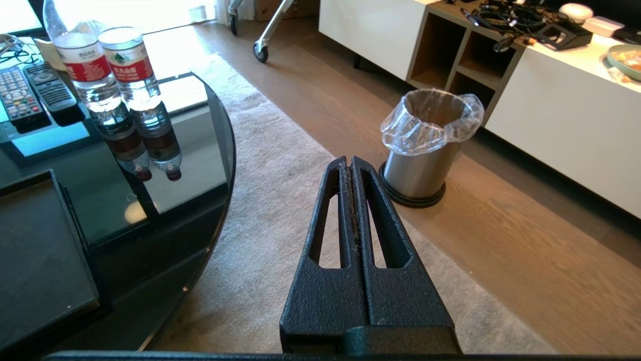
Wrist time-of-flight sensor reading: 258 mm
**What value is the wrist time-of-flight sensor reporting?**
258 mm

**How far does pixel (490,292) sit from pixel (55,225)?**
Around 938 mm, point to point.

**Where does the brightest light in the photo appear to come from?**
It comes from the top left of the photo, where the background is very bright.

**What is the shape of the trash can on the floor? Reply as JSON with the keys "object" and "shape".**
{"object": "trash can", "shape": "cylindrical"}

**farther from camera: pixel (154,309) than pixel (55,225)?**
No.

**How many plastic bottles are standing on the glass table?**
There are two plastic bottles on the table.

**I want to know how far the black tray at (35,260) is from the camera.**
381 mm from the camera.

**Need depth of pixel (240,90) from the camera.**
About 1448 mm from the camera.

